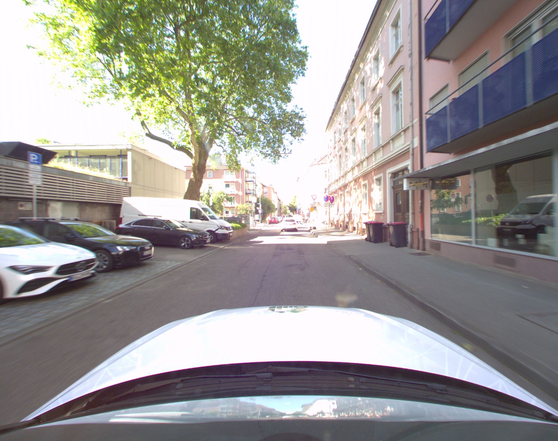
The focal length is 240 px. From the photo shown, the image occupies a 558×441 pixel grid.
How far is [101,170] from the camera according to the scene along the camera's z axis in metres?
21.0

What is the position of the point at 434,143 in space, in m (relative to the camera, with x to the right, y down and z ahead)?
(4.34, -2.12, 6.54)

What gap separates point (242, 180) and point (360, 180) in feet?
130

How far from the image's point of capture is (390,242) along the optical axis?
10682 mm

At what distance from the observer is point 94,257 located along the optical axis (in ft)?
18.6

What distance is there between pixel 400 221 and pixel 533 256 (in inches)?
213

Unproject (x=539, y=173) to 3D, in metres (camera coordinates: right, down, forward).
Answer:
(23.22, -4.09, 20.73)

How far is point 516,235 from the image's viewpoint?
590 cm

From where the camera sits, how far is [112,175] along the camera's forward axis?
69.7ft

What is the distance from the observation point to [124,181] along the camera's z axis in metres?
18.9

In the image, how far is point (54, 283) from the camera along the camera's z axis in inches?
190

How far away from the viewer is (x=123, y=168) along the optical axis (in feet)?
68.8

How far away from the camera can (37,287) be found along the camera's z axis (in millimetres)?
4585

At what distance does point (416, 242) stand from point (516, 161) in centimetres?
417

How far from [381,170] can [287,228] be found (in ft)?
45.3

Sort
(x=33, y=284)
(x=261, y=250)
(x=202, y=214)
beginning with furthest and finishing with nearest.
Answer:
1. (x=202, y=214)
2. (x=261, y=250)
3. (x=33, y=284)

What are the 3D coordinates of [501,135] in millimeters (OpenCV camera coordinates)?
(5231, -1979, 5488)

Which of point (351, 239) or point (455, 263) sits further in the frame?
point (351, 239)

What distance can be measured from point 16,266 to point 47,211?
40.6 feet

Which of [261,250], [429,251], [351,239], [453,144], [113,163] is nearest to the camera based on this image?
[453,144]

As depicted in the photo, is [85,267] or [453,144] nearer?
[85,267]

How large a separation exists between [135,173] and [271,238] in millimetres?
12367

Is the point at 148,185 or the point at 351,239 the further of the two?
the point at 148,185
